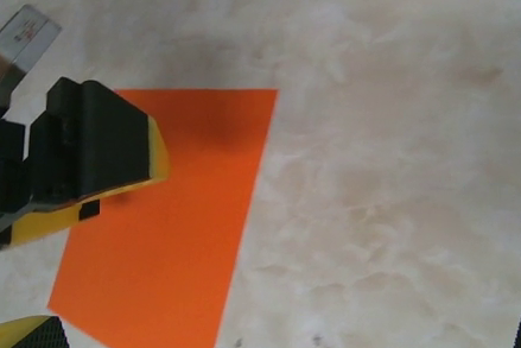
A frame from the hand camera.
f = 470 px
**How far should the hand move laterally to line up with the orange sheet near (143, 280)?**
left 103 mm

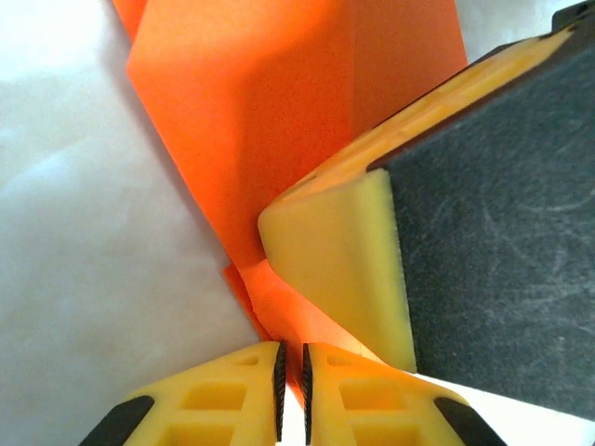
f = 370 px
**How far should the hand move laterally to line up with the orange sheet near (255, 88)?**
left 9 mm

